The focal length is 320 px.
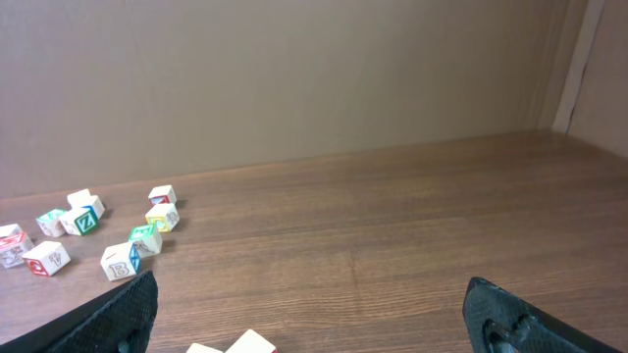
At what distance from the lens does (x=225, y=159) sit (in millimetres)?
619

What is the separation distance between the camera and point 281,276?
1.166 ft

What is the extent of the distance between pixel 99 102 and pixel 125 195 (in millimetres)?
168

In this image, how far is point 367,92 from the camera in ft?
1.92

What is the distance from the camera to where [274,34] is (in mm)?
526

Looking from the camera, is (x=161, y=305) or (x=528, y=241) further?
(x=528, y=241)

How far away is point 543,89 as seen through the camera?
2.028 feet

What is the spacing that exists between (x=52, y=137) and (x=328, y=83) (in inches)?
19.94

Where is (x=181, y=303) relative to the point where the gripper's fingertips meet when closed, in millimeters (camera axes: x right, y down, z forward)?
(-137, 101, 240)

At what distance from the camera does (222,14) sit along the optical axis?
1.656 feet

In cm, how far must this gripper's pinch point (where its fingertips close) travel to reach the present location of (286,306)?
24.4

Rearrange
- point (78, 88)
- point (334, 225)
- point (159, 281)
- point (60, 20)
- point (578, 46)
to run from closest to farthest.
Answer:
point (159, 281), point (334, 225), point (60, 20), point (78, 88), point (578, 46)

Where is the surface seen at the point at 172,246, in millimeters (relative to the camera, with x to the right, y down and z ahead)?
(-185, 95, 422)

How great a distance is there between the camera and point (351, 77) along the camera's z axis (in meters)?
0.57

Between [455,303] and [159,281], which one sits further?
[159,281]

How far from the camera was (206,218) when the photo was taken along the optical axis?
476 mm

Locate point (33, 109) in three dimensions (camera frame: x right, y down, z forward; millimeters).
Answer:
(-478, -115, 544)

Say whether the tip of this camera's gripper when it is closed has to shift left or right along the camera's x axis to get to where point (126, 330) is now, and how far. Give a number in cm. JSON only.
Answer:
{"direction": "left", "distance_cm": 4.7}

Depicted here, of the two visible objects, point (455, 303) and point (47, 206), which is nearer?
point (455, 303)

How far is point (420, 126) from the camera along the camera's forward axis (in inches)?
24.70

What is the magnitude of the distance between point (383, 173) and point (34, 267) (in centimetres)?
50.9

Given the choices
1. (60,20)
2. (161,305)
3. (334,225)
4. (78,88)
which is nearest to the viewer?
(161,305)

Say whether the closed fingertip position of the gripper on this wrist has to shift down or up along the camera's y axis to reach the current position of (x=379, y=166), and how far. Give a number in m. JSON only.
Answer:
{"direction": "up", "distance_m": 0.052}

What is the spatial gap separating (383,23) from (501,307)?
54.8cm

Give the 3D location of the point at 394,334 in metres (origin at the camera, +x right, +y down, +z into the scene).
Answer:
(0.074, 0.140, 0.279)

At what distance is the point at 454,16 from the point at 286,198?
42.4 cm

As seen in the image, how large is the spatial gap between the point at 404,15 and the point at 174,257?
1.696 ft
